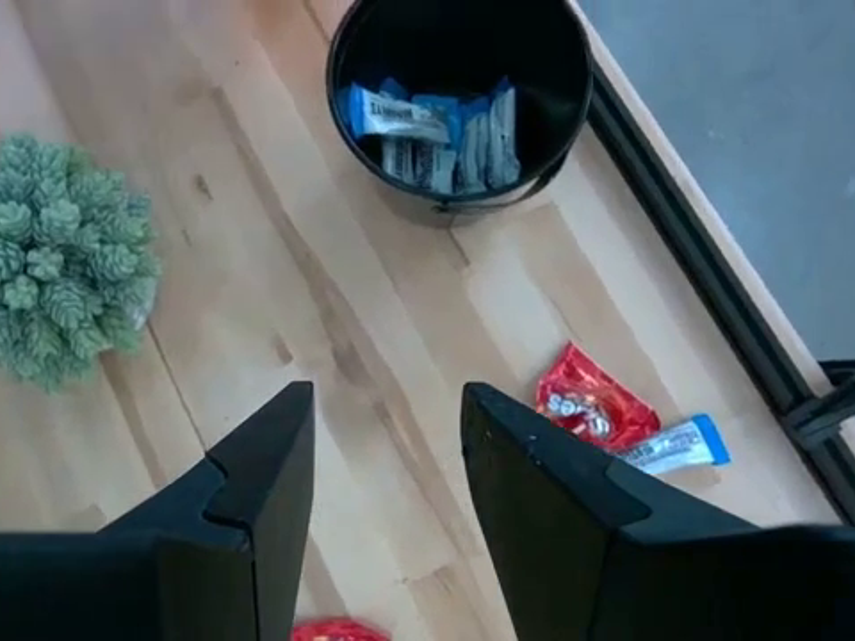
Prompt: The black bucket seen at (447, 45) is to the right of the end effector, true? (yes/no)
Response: Yes

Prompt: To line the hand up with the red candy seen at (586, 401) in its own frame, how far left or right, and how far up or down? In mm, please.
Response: Right 146 millimeters; down 131 millimeters

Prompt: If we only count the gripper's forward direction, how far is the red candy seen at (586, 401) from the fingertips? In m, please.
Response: 0.242 meters

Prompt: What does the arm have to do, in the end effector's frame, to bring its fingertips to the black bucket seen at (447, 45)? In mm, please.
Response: Right 57 millimeters; up 90 millimeters; forward 337 millimeters

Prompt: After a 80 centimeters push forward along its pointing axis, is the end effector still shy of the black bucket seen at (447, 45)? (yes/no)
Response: No

